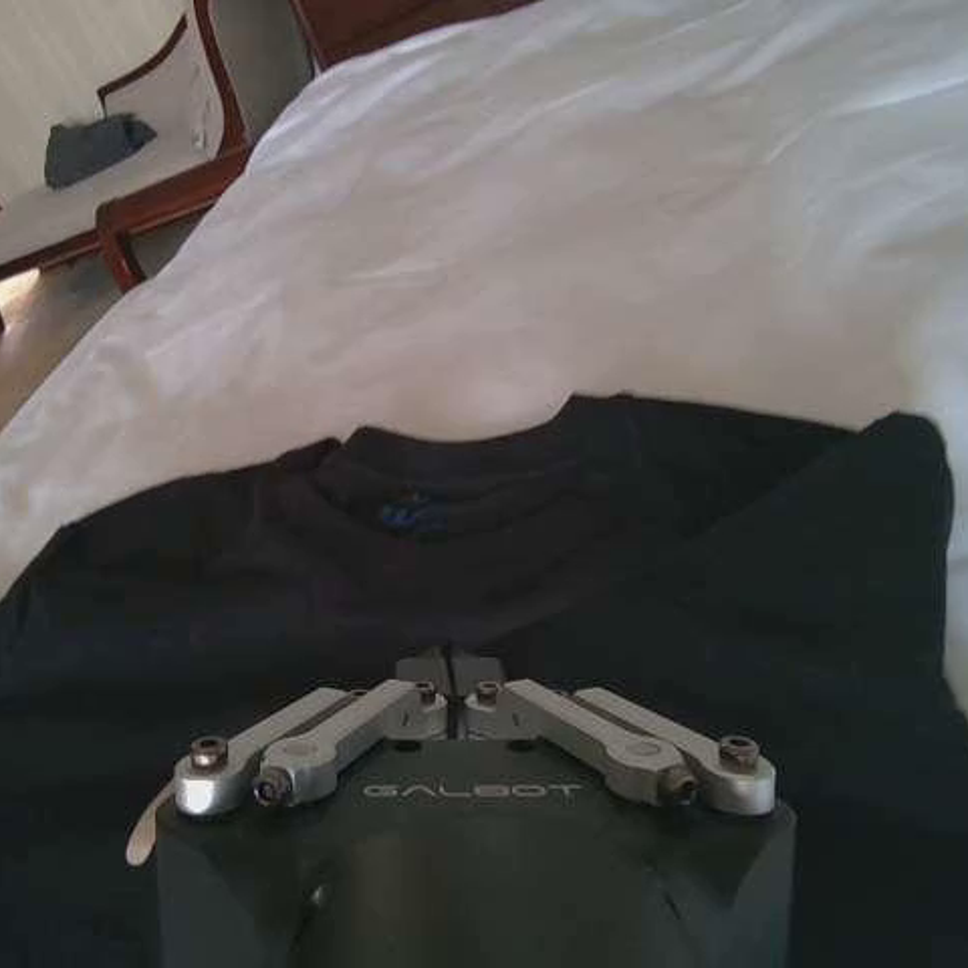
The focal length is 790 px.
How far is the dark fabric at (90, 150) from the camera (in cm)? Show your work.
Physical size: about 45.1 cm
Edges: (47, 158), (150, 140)
Size in pixels = sqrt((150 - 47)^2 + (158 - 140)^2) = 105 px
Depth = focal length * physical size / size in pixels = 790 * 45.1 / 105 = 339.3 cm
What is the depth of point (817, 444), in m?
0.318
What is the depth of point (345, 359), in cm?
54.6
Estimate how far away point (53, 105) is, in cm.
356.9
